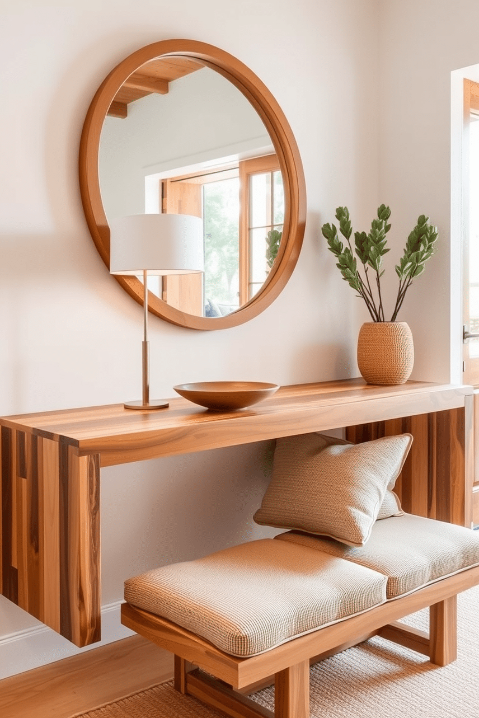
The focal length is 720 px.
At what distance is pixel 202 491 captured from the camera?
2593mm

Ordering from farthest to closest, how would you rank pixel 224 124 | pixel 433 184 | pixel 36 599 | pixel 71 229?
pixel 433 184
pixel 224 124
pixel 71 229
pixel 36 599

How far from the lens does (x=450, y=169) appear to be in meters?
3.02

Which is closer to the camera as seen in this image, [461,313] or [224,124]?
[224,124]

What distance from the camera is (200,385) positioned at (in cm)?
232

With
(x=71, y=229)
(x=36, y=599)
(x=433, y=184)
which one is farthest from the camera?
(x=433, y=184)

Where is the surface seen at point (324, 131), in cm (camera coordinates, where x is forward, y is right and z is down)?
(299, 35, -94)

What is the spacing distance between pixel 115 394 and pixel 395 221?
1601 millimetres

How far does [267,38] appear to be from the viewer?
9.04 ft

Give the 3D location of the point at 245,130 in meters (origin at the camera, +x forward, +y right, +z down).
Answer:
(2.68, 0.02, -0.85)

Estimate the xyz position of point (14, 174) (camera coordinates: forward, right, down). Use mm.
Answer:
(2075, -653, -537)

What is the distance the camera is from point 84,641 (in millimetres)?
1674

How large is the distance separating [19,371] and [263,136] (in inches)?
51.8

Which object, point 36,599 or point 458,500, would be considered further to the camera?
point 458,500

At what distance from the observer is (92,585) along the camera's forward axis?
169cm

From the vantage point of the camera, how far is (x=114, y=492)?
234cm

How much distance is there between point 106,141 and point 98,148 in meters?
0.05

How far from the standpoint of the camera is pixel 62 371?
7.20ft

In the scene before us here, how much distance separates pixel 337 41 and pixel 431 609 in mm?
2273

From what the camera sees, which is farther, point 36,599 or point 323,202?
point 323,202

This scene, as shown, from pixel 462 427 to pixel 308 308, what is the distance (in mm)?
764

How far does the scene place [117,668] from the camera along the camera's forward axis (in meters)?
2.14

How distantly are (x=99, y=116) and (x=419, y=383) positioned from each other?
63.8 inches
